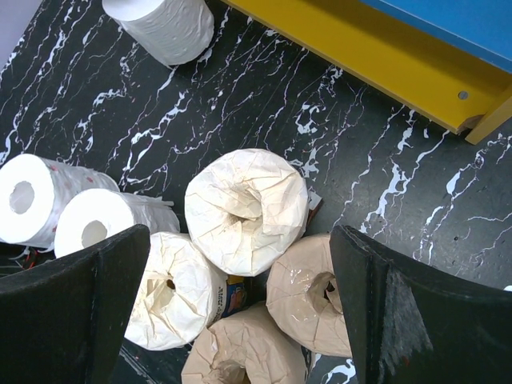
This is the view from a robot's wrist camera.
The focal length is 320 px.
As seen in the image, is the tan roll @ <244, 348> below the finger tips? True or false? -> True.
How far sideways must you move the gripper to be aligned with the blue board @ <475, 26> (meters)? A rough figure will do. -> Right 0.17 m.
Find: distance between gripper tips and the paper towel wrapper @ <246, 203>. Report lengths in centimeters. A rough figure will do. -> Approximately 15 cm.
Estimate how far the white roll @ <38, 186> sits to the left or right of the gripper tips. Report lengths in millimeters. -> Left 247 mm.
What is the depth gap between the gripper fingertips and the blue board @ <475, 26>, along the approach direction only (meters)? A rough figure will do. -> Approximately 0.16 m.
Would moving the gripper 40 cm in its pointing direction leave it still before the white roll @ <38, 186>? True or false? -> False.
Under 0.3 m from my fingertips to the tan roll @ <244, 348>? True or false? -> True.
